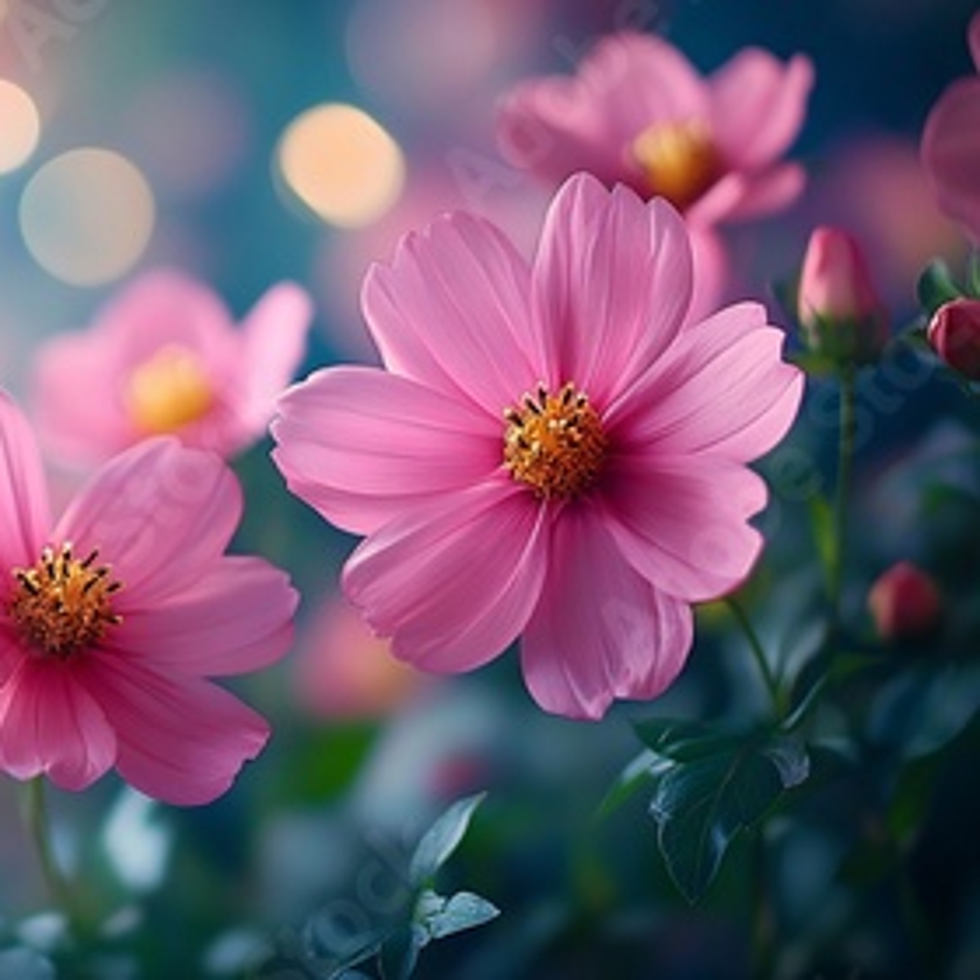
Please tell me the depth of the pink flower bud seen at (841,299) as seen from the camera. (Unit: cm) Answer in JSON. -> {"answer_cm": 42.1}
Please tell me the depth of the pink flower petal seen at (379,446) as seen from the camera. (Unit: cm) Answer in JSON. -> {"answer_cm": 40.4}
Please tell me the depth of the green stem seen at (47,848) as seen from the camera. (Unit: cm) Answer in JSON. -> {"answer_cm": 43.7}
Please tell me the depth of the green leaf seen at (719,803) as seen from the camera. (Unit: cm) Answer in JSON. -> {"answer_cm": 39.8}
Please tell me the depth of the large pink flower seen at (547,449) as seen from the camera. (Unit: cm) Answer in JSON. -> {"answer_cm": 40.2}
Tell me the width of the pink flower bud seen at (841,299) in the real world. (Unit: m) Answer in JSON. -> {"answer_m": 0.012}
